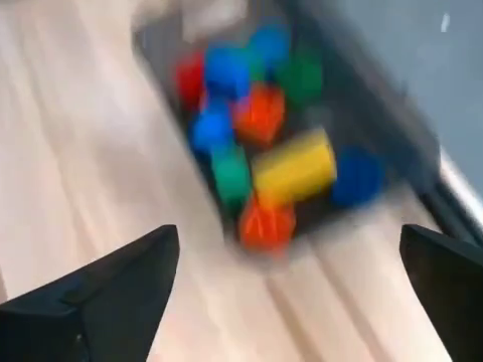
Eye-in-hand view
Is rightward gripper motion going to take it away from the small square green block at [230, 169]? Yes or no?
yes
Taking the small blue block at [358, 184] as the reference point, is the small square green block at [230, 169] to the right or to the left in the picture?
left
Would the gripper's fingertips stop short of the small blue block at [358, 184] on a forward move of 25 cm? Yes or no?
no
